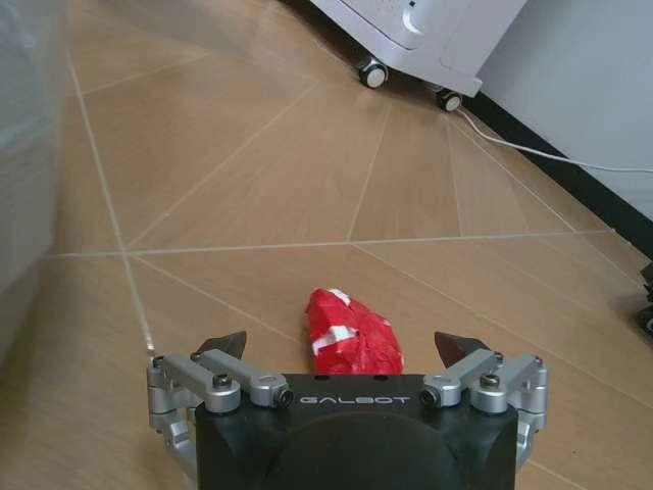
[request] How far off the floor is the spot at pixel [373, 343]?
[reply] 4.1 centimeters.
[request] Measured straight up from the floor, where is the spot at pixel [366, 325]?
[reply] 4.0 centimeters.
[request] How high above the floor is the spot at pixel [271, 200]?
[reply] 0.0 centimeters.
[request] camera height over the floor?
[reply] 21.5 centimeters.
